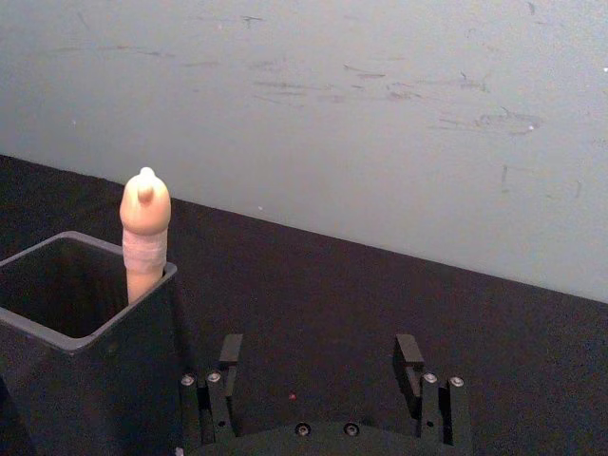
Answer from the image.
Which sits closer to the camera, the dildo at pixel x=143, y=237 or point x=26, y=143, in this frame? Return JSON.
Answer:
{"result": "dildo at pixel x=143, y=237"}
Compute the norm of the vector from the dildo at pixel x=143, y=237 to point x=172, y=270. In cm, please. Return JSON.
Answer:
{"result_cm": 2.6}
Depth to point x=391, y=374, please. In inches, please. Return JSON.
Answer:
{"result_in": 10.8}
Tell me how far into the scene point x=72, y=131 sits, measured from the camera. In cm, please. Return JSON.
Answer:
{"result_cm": 51.4}
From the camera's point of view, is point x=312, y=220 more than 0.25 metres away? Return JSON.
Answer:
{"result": true}
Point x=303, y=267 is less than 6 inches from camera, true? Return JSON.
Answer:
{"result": false}
